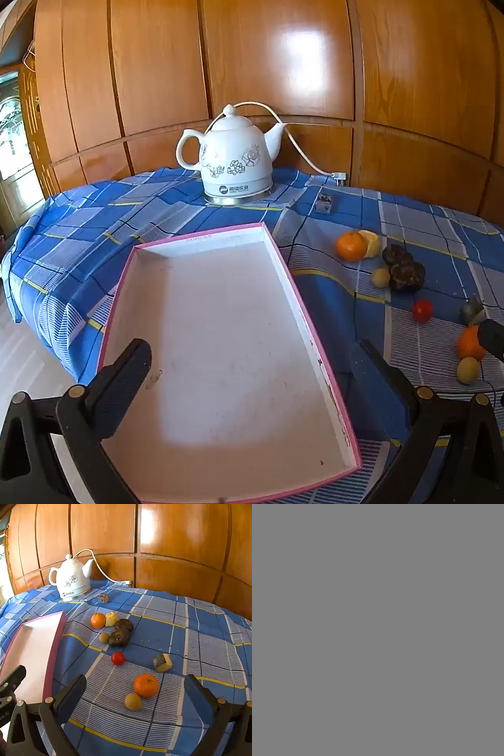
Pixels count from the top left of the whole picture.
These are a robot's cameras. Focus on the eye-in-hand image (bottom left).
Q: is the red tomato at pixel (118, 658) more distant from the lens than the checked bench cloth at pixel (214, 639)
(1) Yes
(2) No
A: 2
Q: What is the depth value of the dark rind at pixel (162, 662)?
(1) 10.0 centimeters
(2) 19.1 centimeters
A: 2
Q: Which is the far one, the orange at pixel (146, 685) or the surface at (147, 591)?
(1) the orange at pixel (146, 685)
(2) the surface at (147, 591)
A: 2
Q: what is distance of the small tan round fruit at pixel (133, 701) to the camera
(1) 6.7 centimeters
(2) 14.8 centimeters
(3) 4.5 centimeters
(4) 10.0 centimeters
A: 2
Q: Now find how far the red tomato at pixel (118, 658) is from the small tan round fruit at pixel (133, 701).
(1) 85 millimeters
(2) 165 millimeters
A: 1
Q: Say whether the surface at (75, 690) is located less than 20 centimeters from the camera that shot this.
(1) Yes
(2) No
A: 1
